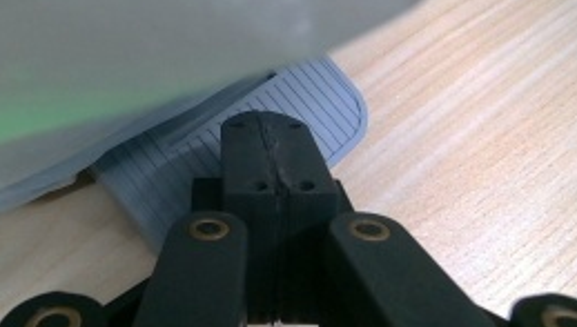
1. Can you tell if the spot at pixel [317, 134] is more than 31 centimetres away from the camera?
no
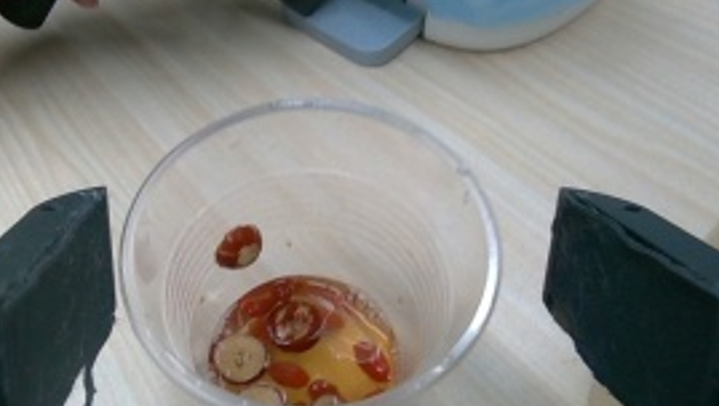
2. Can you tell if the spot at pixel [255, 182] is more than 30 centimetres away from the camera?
no
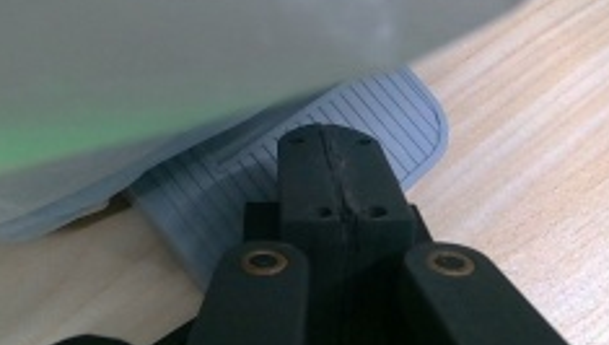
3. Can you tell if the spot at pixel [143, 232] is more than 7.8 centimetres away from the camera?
yes
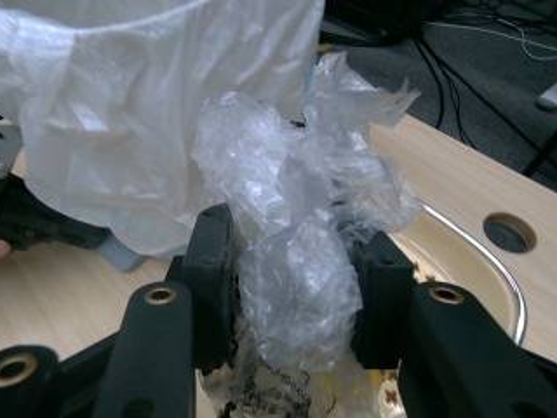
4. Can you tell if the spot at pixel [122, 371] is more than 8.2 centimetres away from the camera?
no
